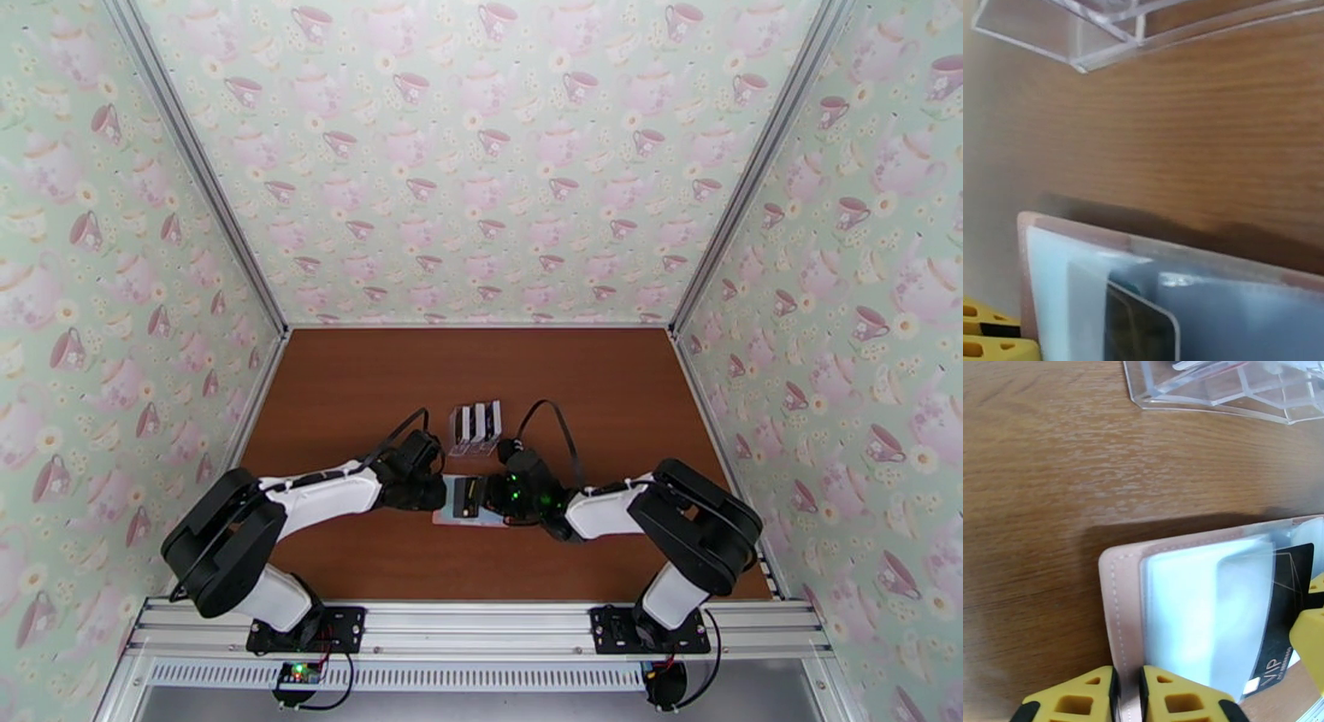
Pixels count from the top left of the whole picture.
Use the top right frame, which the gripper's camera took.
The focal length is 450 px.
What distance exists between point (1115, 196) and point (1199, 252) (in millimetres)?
35

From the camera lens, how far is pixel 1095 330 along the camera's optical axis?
12.4 cm

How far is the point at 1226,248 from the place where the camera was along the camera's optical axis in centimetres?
9.7

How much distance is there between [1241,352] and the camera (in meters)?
0.089

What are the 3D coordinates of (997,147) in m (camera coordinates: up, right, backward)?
(0.016, -0.068, -0.199)

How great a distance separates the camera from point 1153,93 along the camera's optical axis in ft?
0.383

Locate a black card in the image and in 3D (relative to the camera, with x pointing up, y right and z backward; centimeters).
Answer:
[1140,357], at (-3.7, -0.1, -8.9)

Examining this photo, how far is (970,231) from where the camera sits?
0.745 feet

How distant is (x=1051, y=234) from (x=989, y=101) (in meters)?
0.097

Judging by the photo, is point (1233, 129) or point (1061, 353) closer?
point (1233, 129)

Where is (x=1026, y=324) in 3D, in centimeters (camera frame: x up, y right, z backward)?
(-5.2, -4.3, -15.1)

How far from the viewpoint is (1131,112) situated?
0.406ft

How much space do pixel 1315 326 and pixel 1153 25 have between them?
87 mm

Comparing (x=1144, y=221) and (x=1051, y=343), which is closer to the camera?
(x=1144, y=221)

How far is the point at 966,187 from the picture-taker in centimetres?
23.1

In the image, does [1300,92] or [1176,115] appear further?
[1176,115]

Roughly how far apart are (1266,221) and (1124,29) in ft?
0.210

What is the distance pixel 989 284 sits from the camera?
206 millimetres
